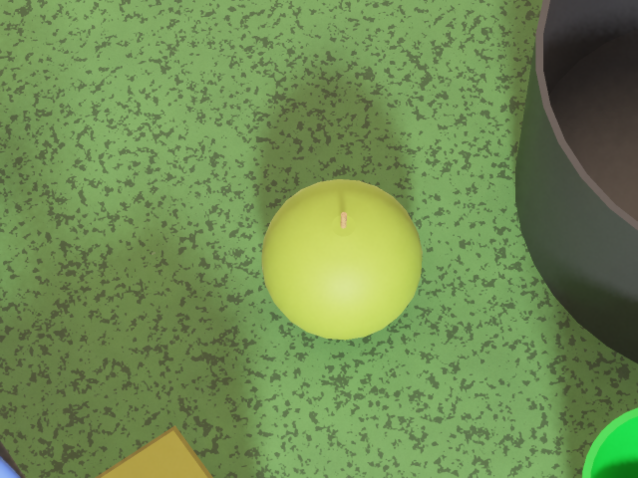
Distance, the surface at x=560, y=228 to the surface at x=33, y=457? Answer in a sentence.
The surface at x=560, y=228 and the surface at x=33, y=457 are 24.6 cm apart.
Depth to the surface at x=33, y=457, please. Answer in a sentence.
The surface at x=33, y=457 sits 84.3 cm from the camera.
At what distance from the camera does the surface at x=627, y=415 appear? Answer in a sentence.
The z-distance from the camera to the surface at x=627, y=415 is 74.8 cm.
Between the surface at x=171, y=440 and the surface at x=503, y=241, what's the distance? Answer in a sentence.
Going straight from the surface at x=171, y=440 to the surface at x=503, y=241 covers 21.6 cm.
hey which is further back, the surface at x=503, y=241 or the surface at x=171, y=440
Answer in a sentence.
Of the surface at x=503, y=241 and the surface at x=171, y=440, the more remote from the camera is the surface at x=503, y=241.
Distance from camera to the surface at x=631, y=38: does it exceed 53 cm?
yes
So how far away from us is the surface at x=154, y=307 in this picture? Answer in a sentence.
From where the picture was taken, the surface at x=154, y=307 is about 87.5 cm away.
